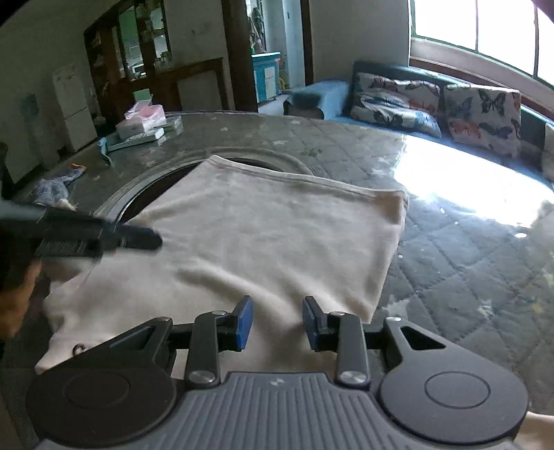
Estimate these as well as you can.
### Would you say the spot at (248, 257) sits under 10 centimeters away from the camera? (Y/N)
N

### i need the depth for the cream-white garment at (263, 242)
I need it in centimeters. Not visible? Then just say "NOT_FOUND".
23.6

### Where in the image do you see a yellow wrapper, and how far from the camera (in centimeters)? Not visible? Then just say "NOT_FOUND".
NOT_FOUND

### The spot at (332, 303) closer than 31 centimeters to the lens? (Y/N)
Y

